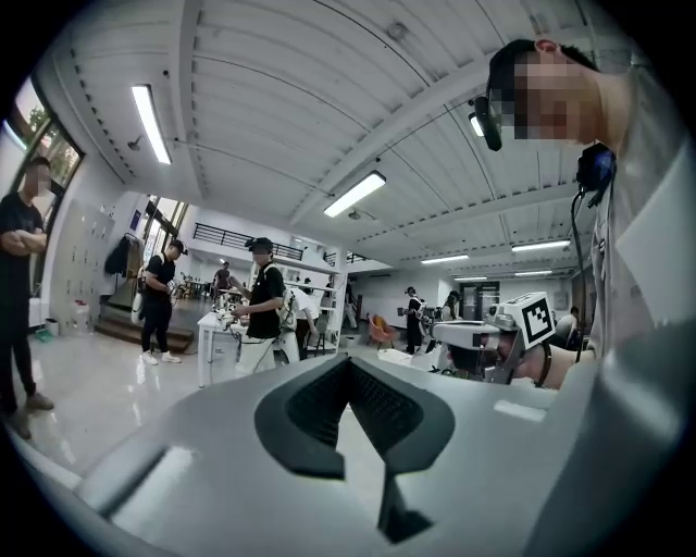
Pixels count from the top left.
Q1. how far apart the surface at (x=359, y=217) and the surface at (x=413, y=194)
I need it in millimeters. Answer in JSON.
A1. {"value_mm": 939}

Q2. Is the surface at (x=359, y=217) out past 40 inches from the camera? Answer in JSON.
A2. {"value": true}

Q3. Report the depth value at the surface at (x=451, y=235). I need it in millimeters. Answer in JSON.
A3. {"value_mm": 3364}

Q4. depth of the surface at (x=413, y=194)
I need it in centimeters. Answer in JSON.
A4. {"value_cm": 232.3}

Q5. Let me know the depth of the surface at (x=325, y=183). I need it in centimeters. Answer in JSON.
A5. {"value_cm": 212.2}

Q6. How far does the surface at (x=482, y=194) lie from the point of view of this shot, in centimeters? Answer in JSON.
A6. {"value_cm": 191.5}

